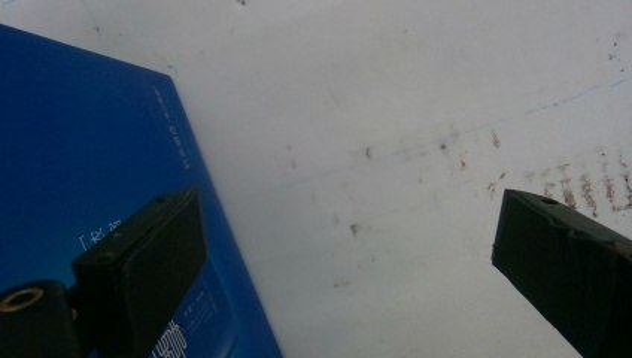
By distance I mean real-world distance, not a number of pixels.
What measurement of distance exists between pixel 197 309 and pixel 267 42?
0.155 metres

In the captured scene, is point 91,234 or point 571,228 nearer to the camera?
point 571,228

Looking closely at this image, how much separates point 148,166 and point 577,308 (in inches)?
6.40

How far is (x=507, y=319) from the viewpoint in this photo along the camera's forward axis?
221 mm

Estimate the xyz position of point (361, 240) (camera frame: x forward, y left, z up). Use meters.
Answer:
(0.217, -0.030, -0.041)

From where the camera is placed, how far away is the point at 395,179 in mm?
208

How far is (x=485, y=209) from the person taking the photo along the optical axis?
207 millimetres

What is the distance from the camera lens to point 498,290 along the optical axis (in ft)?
0.714

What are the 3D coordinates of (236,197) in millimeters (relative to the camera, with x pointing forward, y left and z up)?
(218, 54, -12)

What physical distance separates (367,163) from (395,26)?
0.083 metres

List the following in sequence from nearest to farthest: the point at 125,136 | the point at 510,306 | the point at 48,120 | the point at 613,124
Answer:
1. the point at 48,120
2. the point at 125,136
3. the point at 613,124
4. the point at 510,306

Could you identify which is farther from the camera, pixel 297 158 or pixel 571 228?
pixel 297 158

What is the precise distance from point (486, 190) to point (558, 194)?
1.76 inches

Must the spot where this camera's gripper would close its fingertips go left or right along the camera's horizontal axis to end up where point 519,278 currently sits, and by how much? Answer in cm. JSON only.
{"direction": "right", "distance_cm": 4.4}

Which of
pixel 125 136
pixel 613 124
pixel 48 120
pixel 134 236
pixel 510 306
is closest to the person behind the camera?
pixel 134 236

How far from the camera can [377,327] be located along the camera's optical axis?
228mm

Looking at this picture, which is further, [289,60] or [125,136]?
[289,60]

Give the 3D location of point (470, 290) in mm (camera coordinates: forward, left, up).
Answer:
(219, -105, -75)

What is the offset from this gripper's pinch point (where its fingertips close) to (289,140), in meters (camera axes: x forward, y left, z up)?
(0.094, 0.026, 0.032)

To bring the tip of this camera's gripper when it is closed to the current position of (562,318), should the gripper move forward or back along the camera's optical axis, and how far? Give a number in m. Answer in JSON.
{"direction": "back", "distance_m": 0.043}

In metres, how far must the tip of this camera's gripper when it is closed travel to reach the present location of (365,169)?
0.098

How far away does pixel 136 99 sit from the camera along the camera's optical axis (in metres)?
0.161

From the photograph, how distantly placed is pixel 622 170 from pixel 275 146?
21.6cm

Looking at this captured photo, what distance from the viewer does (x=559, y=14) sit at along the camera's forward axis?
0.602ft

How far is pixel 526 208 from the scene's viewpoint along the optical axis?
80 millimetres

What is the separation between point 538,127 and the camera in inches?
7.71

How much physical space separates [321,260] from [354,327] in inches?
2.19
